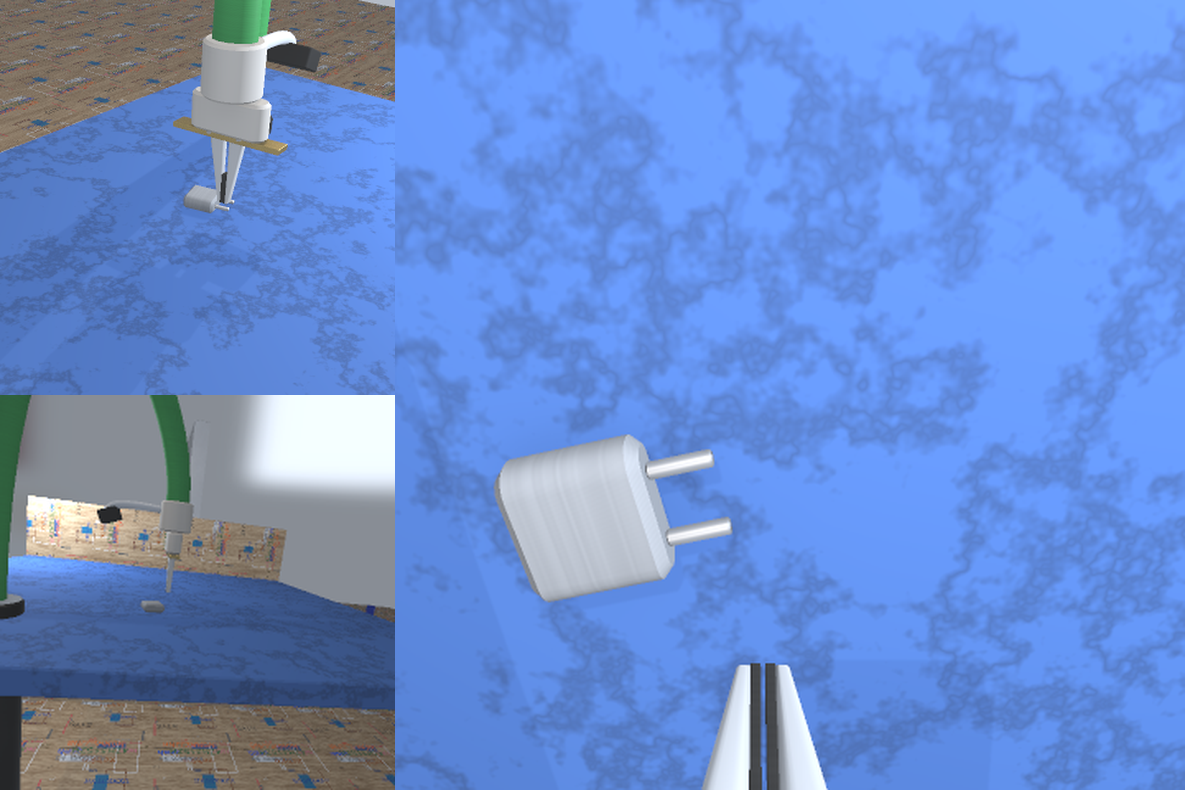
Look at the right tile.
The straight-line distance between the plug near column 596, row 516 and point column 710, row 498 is 3.0 cm.
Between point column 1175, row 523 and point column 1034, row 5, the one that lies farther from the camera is point column 1175, row 523.
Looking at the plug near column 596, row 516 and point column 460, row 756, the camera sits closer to the plug near column 596, row 516.
